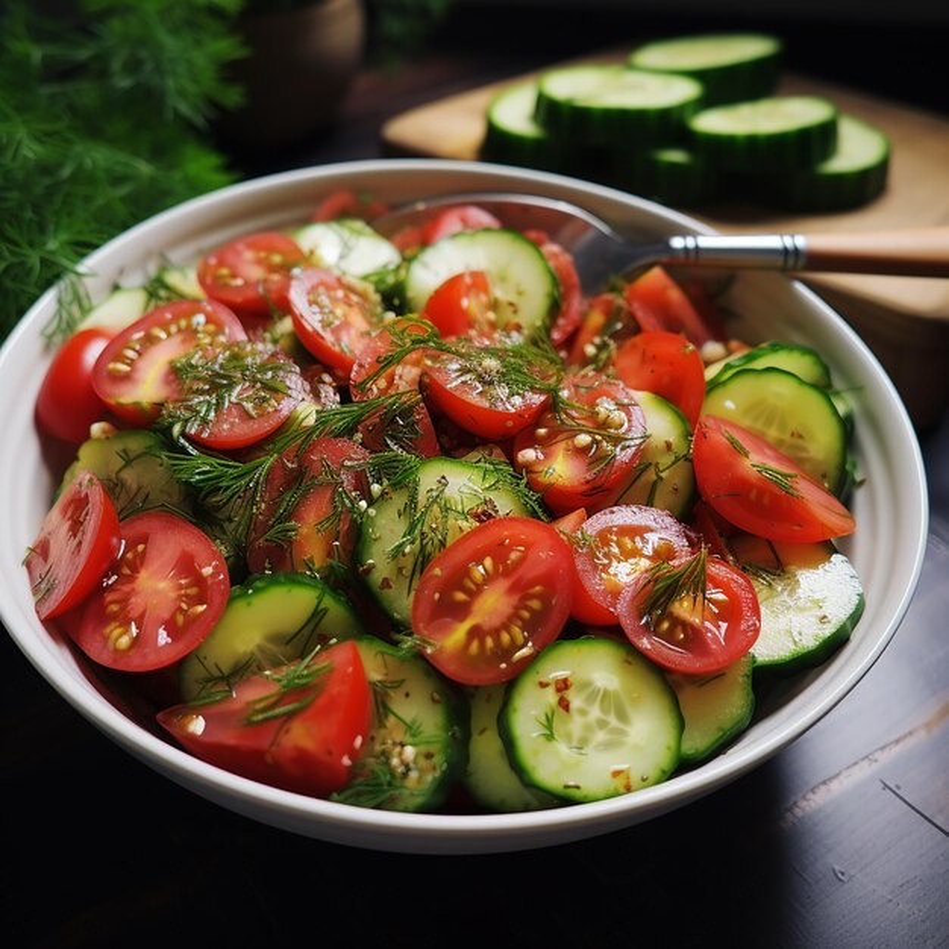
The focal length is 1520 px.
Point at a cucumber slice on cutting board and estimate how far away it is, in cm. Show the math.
Location: (616, 105)
Endpoints: (537, 102), (698, 108)
Size in the image = sqrt((698 - 537)^2 + (108 - 102)^2) = 161 px
Physical size: about 5.4 cm
Depth = focal length * physical size / size in the image = 1520 * 5.4 / 161 = 51.0 cm
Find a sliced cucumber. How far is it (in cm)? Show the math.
Location: (266, 631)
Endpoints: (178, 678), (340, 595)
Size in the image = sqrt((340 - 178)^2 + (678 - 595)^2) = 182 px
Physical size: about 3.9 cm
Depth = focal length * physical size / size in the image = 1520 * 3.9 / 182 = 32.6 cm
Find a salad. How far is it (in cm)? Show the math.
Location: (443, 513)
Endpoints: (61, 482), (843, 555)
Size in the image = sqrt((843 - 61)^2 + (555 - 482)^2) = 785 px
Physical size: about 17.9 cm
Depth = focal length * physical size / size in the image = 1520 * 17.9 / 785 = 34.7 cm
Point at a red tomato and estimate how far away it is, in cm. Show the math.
Location: (285, 723)
Endpoints: (181, 743), (372, 707)
Size in the image = sqrt((372 - 181)^2 + (743 - 707)^2) = 194 px
Physical size: about 4.0 cm
Depth = focal length * physical size / size in the image = 1520 * 4.0 / 194 = 31.3 cm
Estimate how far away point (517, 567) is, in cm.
32.9
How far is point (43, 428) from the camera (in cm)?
38.4
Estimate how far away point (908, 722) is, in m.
0.370
